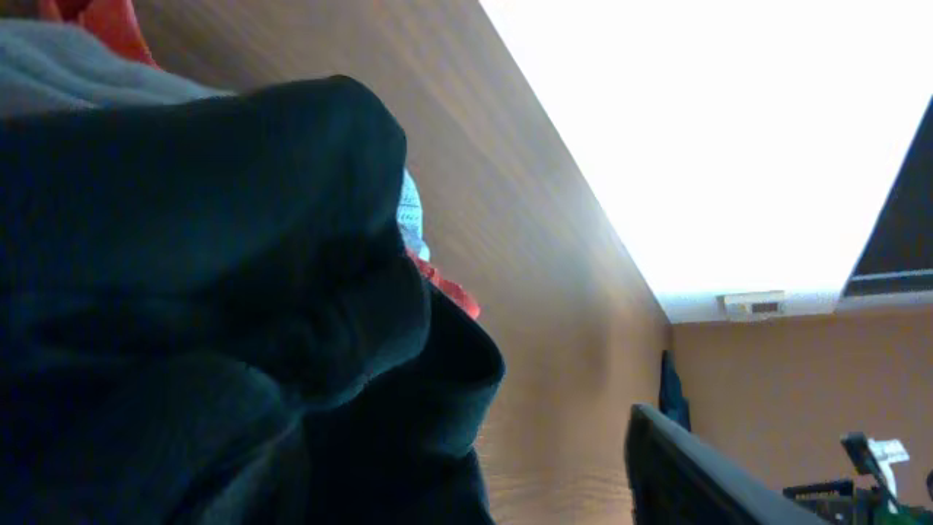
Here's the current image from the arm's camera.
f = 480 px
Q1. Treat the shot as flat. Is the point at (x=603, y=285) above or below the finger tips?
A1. In the shot, the point at (x=603, y=285) is above the finger tips.

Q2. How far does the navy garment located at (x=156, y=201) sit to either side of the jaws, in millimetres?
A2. Just about 47 millimetres to the left.

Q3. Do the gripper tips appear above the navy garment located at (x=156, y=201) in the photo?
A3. No.

